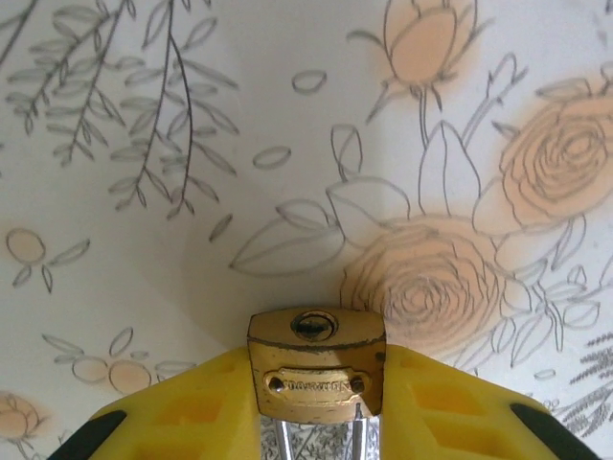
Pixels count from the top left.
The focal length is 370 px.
- how far away is the padlock at column 317, row 356 from the camera in this shot
- About 3.0 inches.
- How far does the camera sit from the spot at pixel column 358, row 326?
- About 3.2 inches.
- Tell me how far into the scene the spot at pixel column 347, row 211 sits, measured from the camera.
- About 3.1 inches.
- From where this photo was taken, how far away is the spot at pixel column 229, row 172?
- About 2.9 inches.
- What is the Euclidean distance between the spot at pixel column 229, row 172 and the padlock at column 317, row 356?
- About 1.6 inches.
- The spot at pixel column 314, row 237 to the spot at pixel column 358, row 326, how far?
- About 0.8 inches.
- please estimate depth for the spot at pixel column 360, row 343
- About 3.0 inches.
